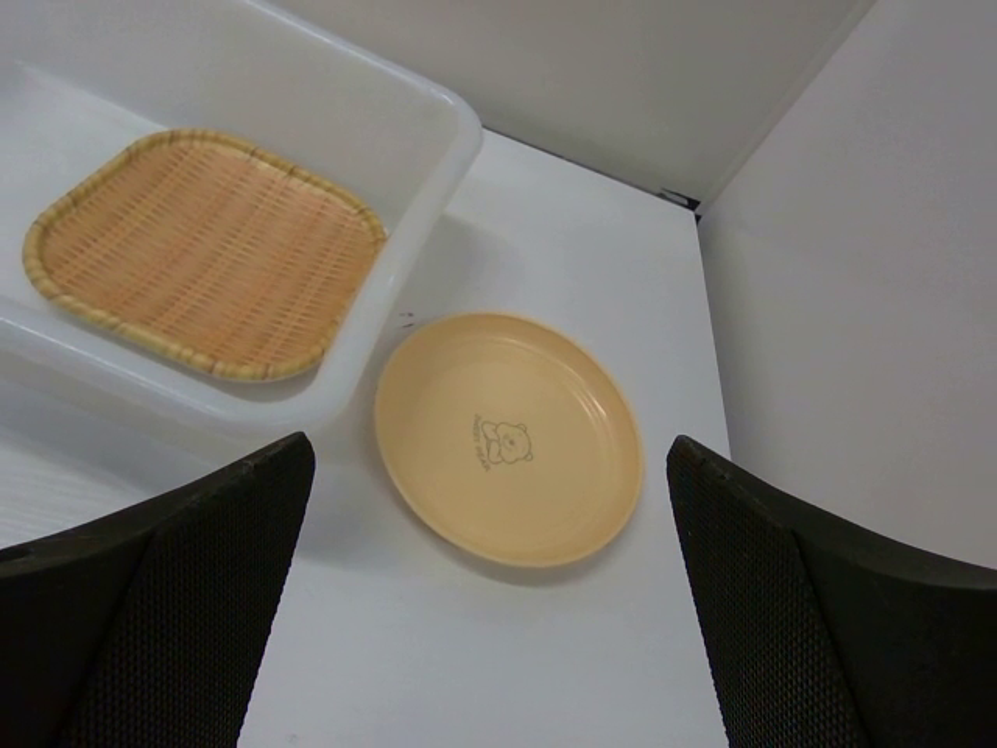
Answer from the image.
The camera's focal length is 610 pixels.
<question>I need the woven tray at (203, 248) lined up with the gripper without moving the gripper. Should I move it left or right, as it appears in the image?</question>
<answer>Right</answer>
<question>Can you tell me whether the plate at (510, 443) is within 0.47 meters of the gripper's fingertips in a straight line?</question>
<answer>Yes</answer>
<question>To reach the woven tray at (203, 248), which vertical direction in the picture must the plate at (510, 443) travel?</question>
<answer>Up</answer>
